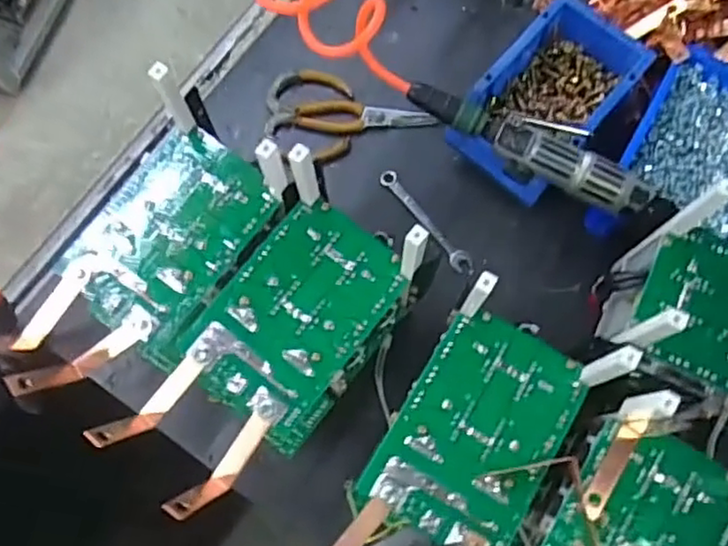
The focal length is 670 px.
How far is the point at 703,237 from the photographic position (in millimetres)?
523

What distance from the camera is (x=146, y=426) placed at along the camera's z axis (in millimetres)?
508

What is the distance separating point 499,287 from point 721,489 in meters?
0.257

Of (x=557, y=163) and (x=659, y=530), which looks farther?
(x=557, y=163)

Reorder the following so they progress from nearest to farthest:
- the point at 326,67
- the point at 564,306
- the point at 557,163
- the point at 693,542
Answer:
the point at 693,542 → the point at 557,163 → the point at 564,306 → the point at 326,67

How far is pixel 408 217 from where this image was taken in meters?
0.664

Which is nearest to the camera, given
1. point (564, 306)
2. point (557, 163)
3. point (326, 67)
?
point (557, 163)

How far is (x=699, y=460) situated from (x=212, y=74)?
0.595 m

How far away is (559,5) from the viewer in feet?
2.135

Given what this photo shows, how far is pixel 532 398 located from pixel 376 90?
374 millimetres

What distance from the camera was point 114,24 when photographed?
73.7 centimetres

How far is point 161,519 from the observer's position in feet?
3.985

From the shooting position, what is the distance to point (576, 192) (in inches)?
22.91

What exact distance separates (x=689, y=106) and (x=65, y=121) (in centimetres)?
64.6

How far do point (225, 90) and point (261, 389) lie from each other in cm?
36.6

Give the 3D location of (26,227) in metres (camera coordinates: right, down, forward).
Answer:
(-0.348, -0.047, 0.683)

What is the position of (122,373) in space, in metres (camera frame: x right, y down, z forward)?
(-0.232, 0.096, 0.636)

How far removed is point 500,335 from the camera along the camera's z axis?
510mm

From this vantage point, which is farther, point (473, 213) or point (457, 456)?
point (473, 213)

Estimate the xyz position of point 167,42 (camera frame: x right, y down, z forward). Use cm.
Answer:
(-22.0, -25.7, 74.2)

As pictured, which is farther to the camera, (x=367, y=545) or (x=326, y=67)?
(x=326, y=67)

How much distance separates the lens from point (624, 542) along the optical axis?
468 millimetres

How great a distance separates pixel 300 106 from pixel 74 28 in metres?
0.272
